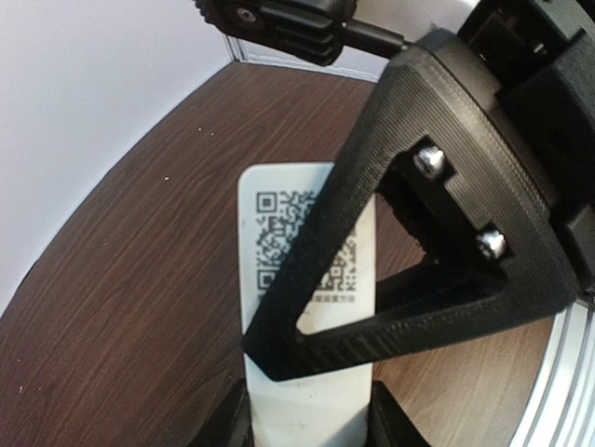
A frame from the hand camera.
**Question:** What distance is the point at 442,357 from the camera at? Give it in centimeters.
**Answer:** Looks like 24.4 centimeters.

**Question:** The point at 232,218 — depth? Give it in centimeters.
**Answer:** That's 38.4 centimeters.

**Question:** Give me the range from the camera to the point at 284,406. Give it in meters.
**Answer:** About 0.077 meters from the camera.

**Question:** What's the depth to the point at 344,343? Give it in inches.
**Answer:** It's 2.7 inches away.

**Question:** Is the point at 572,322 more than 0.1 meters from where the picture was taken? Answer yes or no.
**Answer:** Yes

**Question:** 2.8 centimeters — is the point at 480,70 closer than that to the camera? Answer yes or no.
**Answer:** No

